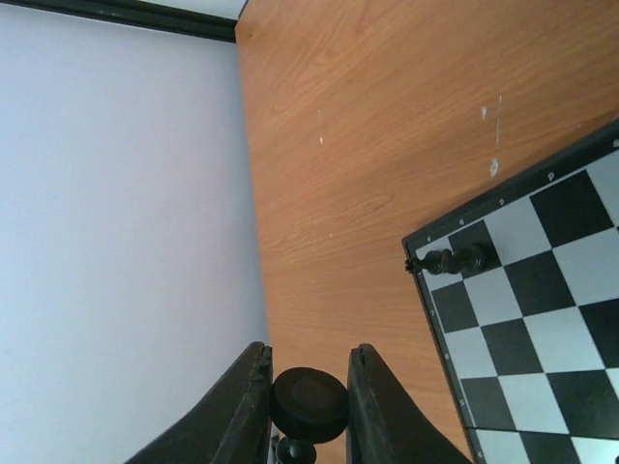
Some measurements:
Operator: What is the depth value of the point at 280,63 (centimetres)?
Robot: approximately 50.7 centimetres
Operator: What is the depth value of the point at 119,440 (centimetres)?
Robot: approximately 52.8 centimetres
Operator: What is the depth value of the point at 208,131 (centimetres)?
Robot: approximately 66.5 centimetres
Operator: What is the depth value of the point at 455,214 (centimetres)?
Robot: approximately 25.8 centimetres
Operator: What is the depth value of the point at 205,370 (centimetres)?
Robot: approximately 59.6 centimetres
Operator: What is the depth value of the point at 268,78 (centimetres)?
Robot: approximately 54.4 centimetres
